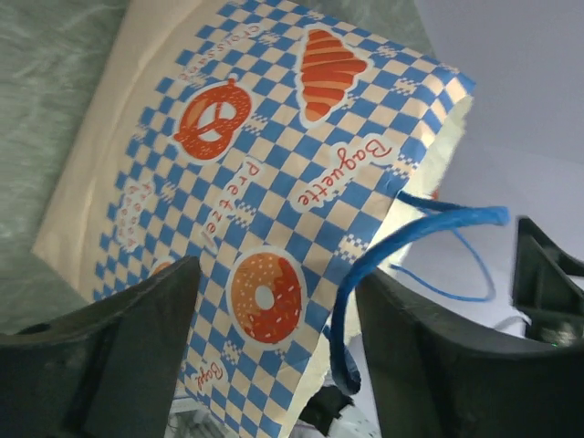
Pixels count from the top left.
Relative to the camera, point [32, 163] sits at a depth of 32.0 cm.
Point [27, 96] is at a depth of 30.2 cm.
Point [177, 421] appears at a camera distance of 58.2 cm.
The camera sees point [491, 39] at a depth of 63.4 cm.
